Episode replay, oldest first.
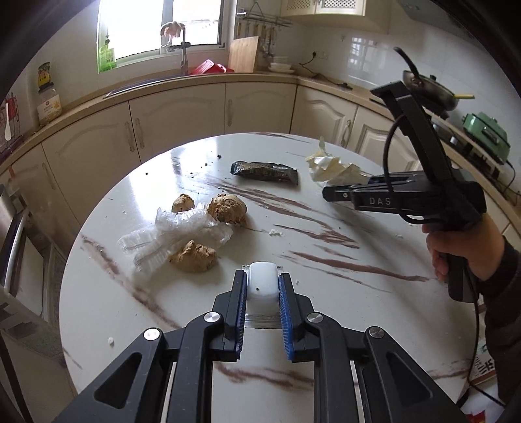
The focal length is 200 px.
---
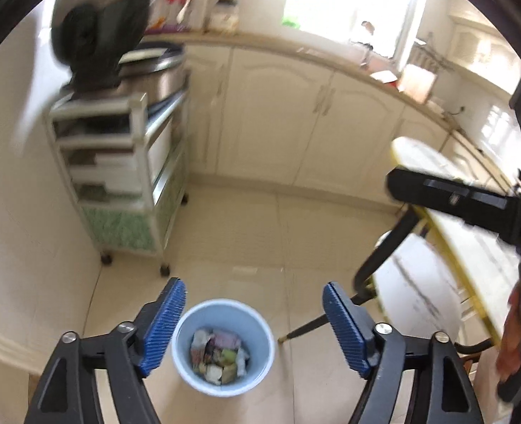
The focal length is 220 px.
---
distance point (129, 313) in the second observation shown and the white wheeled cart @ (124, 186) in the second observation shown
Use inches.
Roughly 19.9 inches.

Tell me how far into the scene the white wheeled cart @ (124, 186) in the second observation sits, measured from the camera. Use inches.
Depth: 23.4 inches.

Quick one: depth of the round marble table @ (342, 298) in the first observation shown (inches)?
I'd estimate 6.6 inches.

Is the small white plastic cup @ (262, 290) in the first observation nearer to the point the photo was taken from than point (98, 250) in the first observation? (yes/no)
Yes

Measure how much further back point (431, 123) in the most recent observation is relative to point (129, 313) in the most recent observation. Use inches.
by 8.8 inches

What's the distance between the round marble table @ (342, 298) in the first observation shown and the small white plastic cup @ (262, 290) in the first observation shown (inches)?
Best guess: 3.9 inches.

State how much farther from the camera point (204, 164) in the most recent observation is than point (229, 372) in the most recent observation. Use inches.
Roughly 24.2 inches farther from the camera.

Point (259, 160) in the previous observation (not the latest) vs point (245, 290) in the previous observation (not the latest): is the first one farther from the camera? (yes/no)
Yes

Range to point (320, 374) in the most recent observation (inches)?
The camera is 27.0 inches from point (320, 374) in the most recent observation.

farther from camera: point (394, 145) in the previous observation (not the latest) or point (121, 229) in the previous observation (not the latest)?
Point (394, 145) in the previous observation (not the latest) is further away.

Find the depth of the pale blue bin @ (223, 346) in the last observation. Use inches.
23.8 inches or so.

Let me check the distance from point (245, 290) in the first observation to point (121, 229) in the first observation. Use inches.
Roughly 7.3 inches in a straight line.

